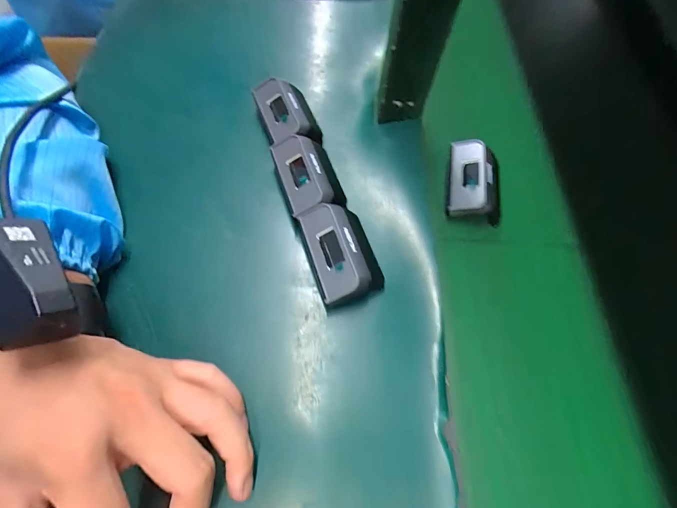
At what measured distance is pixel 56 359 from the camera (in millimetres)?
188

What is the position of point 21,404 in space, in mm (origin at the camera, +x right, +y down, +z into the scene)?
(-151, 72, 169)

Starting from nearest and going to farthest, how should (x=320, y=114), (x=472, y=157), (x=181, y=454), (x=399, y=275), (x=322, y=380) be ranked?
1. (x=181, y=454)
2. (x=322, y=380)
3. (x=399, y=275)
4. (x=472, y=157)
5. (x=320, y=114)

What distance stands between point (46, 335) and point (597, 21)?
0.948 metres

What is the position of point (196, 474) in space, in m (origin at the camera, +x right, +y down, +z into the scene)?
(-0.071, 0.111, 0.179)

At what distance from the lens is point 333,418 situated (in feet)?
0.760

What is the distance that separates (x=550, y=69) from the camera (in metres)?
0.763

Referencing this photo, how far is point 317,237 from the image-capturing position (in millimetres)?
269

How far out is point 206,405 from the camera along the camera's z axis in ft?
0.664

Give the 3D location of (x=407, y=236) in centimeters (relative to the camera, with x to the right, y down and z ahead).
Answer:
(5.6, -1.4, 29.1)

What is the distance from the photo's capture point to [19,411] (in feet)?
0.549

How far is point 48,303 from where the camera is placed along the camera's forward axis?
167 millimetres

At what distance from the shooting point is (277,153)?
309 mm

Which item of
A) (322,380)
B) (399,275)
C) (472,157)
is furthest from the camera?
(472,157)

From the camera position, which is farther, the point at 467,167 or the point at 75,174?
the point at 467,167

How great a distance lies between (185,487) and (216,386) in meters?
0.053

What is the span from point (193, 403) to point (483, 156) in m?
0.292

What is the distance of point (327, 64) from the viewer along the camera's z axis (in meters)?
0.395

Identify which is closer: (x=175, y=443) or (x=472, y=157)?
(x=175, y=443)

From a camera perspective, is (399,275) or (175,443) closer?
(175,443)

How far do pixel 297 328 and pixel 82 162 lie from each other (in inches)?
7.85

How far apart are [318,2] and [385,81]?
261 millimetres

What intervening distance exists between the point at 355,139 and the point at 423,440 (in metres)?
0.261
